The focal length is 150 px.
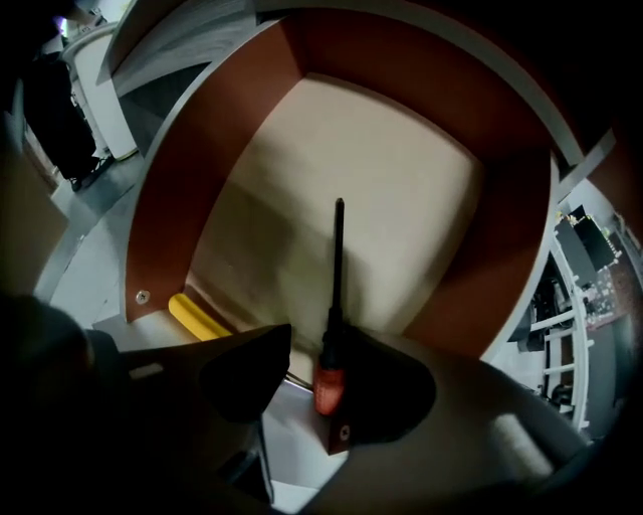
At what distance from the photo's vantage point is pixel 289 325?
0.102 m

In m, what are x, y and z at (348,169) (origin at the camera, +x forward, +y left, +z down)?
(0.091, -0.018, -0.055)

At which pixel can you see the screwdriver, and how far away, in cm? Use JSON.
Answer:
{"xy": [329, 378], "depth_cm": 9.6}

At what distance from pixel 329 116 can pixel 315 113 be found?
0.010 meters

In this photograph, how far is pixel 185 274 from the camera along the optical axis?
10.6 centimetres

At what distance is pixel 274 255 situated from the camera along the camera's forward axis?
10.1 cm

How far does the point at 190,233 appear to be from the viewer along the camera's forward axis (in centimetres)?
9.4

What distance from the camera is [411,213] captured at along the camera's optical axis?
0.090 meters

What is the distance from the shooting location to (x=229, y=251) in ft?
0.339

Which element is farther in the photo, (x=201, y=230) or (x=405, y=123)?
(x=201, y=230)

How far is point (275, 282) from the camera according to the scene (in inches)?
4.02

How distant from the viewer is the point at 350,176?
0.301 feet

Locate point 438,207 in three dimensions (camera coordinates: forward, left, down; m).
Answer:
(0.087, -0.082, -0.031)

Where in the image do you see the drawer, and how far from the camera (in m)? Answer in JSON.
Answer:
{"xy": [191, 182], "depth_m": 0.074}

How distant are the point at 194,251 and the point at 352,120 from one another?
0.159 meters

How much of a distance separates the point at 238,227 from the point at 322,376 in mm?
127
